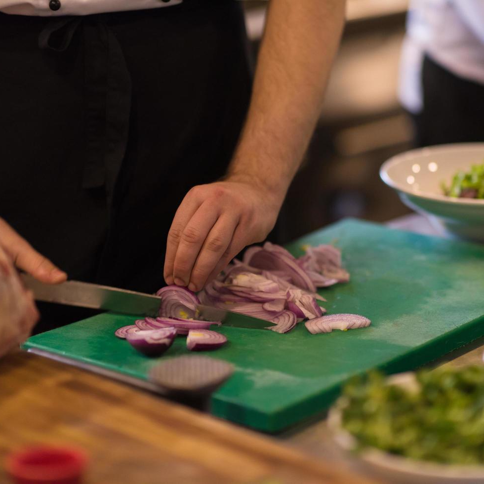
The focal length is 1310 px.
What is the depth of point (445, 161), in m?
1.62
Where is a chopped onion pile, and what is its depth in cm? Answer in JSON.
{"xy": [280, 286], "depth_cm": 131.4}
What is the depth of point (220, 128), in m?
1.47
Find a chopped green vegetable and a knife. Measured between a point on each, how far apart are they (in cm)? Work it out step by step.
Chopped green vegetable: at (459, 418), depth ≈ 95.3 cm
Knife: at (127, 302), depth ≈ 128.2 cm
Difference in the image plane ≈ 28.5 cm
Depth difference = 128.2 - 95.3 = 32.9 cm
Total distance = √(difference in the image plane² + depth difference²) = √(28.5² + 32.9²) = 43.5 cm
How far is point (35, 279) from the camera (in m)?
1.22
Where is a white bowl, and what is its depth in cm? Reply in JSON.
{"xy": [467, 211], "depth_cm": 146.2}
